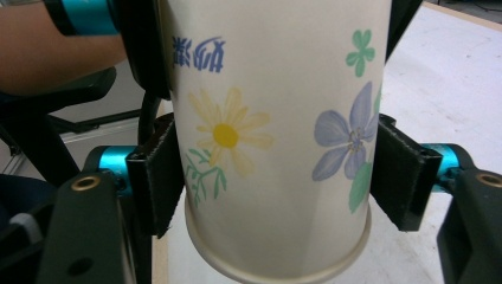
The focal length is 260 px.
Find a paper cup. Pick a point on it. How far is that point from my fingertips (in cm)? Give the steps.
Where the fingertips would meet: pixel (271, 156), depth ≈ 11.2 cm
Paper cup: pixel (276, 60), depth ≈ 6.0 cm
Ahead = object depth − fingertip depth = 6.0 − 11.2 = -5.2 cm
Right of the fingertips ≈ -0.3 cm
Down from the fingertips ≈ -2.5 cm
Total distance = √(ahead² + right² + down²) = √((-5.2)² + (-0.3)² + (-2.5)²) = 5.8 cm
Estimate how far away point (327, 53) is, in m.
0.060
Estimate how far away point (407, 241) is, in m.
0.178
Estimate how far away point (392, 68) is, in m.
0.347
